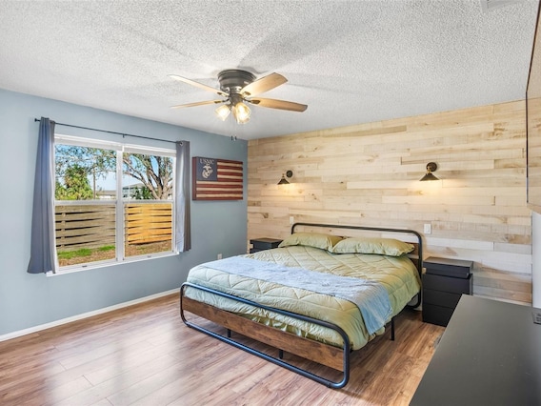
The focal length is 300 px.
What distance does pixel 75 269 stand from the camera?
12.1 feet

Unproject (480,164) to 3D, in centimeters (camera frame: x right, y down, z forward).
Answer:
(246, -45, 353)

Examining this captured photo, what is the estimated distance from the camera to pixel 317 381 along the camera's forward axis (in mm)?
2421

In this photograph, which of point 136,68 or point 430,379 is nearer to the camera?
point 430,379

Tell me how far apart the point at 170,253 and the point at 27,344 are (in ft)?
6.45

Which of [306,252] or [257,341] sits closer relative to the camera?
[257,341]

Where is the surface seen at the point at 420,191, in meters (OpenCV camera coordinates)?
(1.96, -0.16, 3.96)

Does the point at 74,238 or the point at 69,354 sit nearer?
the point at 69,354

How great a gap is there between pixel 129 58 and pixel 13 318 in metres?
2.94

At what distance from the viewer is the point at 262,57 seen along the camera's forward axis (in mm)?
2345

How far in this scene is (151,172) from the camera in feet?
14.8

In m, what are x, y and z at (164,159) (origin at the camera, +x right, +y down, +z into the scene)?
(-1.62, -0.66, 4.67)

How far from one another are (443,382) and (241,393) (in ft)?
5.87

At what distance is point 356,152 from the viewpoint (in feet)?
14.8

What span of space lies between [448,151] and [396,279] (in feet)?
5.90

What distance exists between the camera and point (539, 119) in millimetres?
1245

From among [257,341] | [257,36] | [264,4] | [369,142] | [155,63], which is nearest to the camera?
[264,4]

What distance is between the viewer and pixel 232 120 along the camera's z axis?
4.49m

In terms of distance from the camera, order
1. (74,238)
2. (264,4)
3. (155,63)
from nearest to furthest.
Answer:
(264,4) → (155,63) → (74,238)

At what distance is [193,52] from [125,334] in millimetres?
2898

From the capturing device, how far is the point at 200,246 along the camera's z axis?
16.6ft

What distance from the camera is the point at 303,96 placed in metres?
3.28

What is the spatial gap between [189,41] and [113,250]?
305 cm
